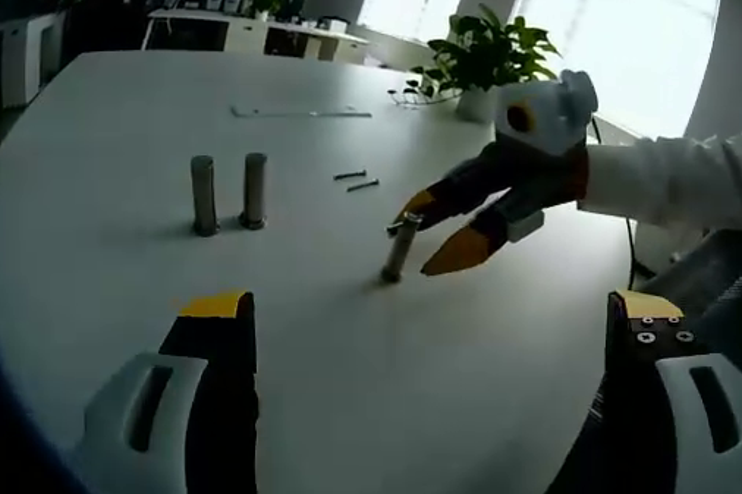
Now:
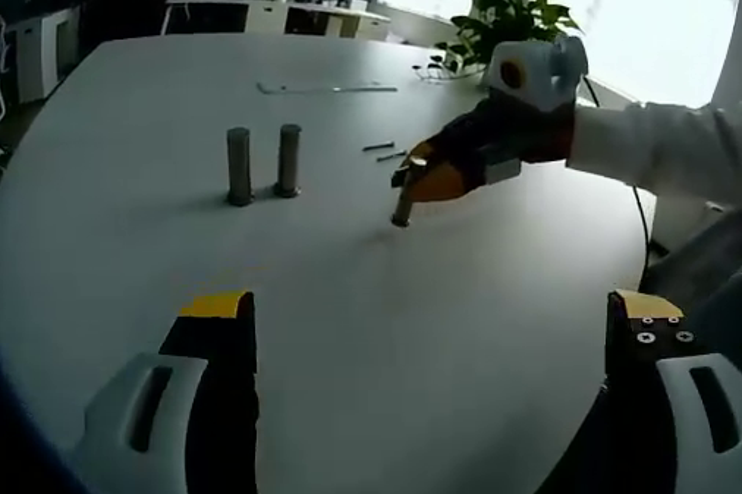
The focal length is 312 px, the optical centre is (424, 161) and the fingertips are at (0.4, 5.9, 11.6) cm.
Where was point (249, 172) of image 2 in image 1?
[214, 202]
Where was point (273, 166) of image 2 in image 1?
[239, 195]
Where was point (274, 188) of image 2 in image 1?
[240, 218]
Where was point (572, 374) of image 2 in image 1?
[562, 402]
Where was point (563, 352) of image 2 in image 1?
[550, 382]
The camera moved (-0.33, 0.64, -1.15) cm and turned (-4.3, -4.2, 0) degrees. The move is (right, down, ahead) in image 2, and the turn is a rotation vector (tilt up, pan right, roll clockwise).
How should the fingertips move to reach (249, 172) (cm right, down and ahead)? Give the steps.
Match in image 1: (214, 202)
Lens distortion: too large to triangulate
Depth: about 23.2 cm
Right of the camera: about -14.7 cm
Down from the camera: about 0.9 cm
Offset = (right, down, depth) - fingertips = (-14.7, 0.9, 23.2) - (0.4, 5.9, 11.6) = (-15.1, -5.0, 11.6) cm
Would the fingertips close on that exact spot? no
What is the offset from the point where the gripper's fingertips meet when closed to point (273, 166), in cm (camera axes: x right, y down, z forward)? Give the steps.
Match in image 1: (239, 195)
Lens distortion: too large to triangulate
Depth: about 29.9 cm
Right of the camera: about -15.8 cm
Down from the camera: about 0.5 cm
Offset = (right, down, depth) - fingertips = (-15.8, 0.5, 29.9) - (0.4, 5.9, 11.6) = (-16.2, -5.4, 18.3) cm
Would the fingertips close on that exact spot? no
